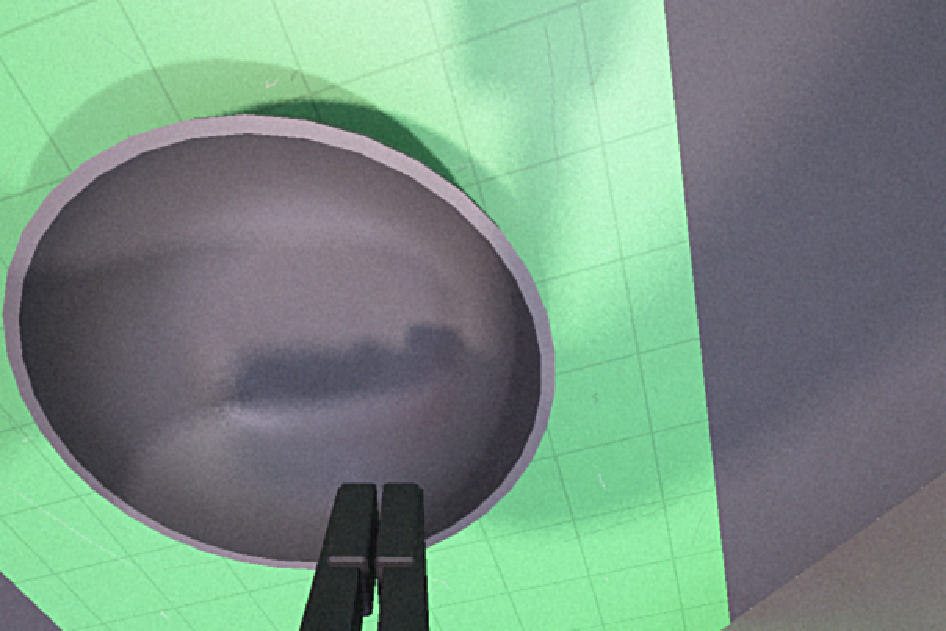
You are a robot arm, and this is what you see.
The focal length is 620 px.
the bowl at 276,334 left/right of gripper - Left.
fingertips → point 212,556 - 14 centimetres.
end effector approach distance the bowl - 7 centimetres.
